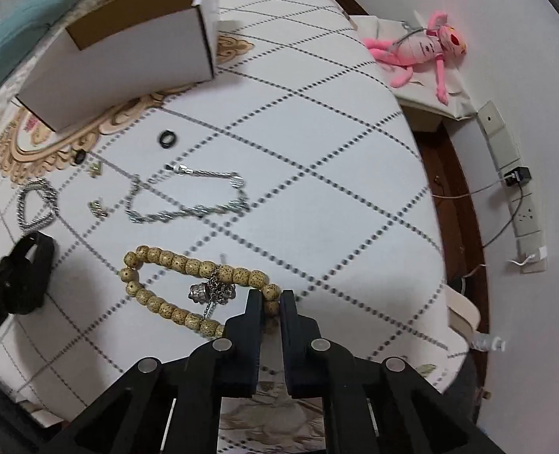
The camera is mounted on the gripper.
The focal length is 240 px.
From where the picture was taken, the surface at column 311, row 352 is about 70mm away.
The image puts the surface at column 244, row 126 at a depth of 151mm.
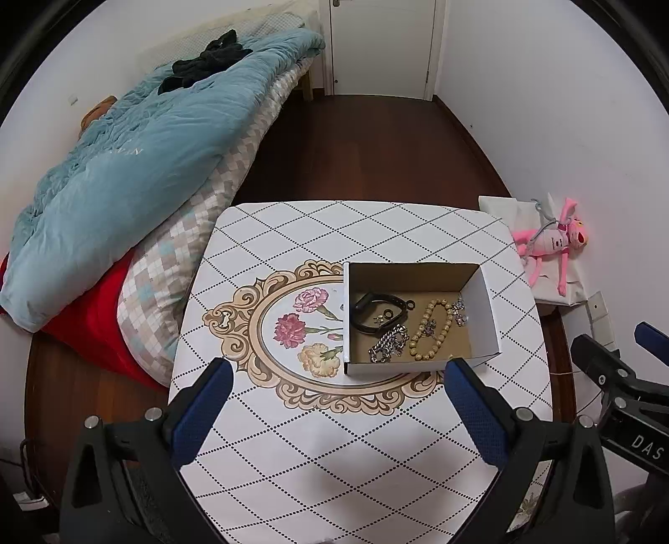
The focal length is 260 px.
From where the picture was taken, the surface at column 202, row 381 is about 86mm away.
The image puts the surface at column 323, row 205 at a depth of 440mm.
